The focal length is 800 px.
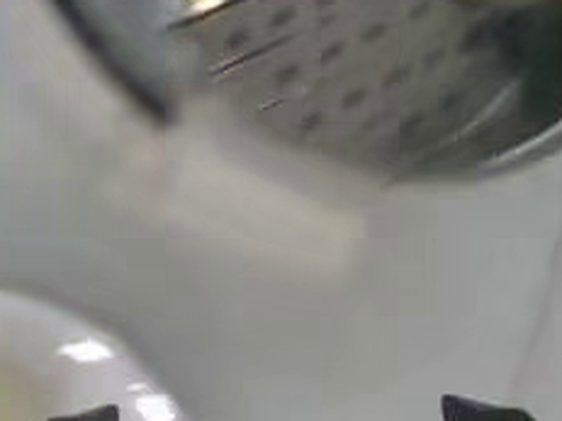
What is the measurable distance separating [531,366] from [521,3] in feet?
0.968

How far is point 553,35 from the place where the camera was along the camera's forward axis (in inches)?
15.53

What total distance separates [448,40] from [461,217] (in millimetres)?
205

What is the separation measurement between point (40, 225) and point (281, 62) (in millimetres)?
181

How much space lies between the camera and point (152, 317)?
47.0cm

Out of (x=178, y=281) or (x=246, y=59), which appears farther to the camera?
(x=178, y=281)

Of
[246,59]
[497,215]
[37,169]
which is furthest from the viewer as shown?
[497,215]

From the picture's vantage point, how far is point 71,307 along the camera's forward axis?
45.0 centimetres

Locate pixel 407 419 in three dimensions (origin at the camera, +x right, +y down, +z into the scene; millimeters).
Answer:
(85, 142, 544)

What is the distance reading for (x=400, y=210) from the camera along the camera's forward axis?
0.545 m

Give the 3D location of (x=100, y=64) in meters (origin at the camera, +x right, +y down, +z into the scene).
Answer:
(-0.070, -0.056, 0.309)

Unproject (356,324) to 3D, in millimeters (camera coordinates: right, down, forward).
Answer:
(49, 75, 529)

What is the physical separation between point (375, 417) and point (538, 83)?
10.05 inches

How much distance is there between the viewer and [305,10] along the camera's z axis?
1.154ft

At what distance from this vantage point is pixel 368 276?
534mm

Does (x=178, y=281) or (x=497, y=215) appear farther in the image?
(x=497, y=215)

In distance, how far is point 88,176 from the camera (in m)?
0.456

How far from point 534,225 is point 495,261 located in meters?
0.044

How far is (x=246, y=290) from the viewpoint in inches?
19.56

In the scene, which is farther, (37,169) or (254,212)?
(254,212)

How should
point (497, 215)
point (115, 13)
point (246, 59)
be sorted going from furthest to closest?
point (497, 215) > point (246, 59) > point (115, 13)

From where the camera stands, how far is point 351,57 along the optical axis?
1.188ft

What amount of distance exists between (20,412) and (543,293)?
1.238 ft
